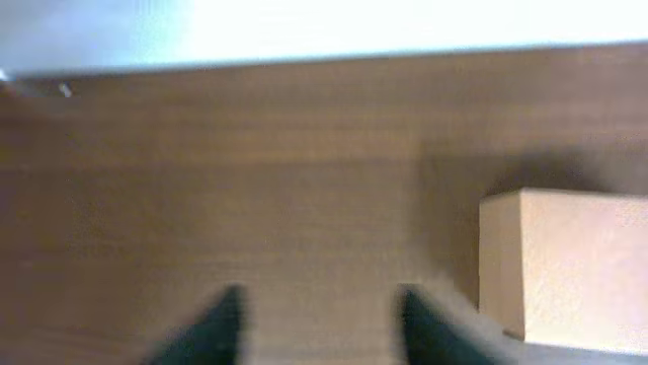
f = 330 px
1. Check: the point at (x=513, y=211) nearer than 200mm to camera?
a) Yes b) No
b
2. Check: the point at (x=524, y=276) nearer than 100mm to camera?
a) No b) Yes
a
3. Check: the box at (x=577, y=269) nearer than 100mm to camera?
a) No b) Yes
a
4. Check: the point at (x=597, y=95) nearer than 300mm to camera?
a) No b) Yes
a
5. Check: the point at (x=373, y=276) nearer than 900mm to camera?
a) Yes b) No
a
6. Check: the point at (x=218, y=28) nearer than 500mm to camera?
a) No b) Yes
b
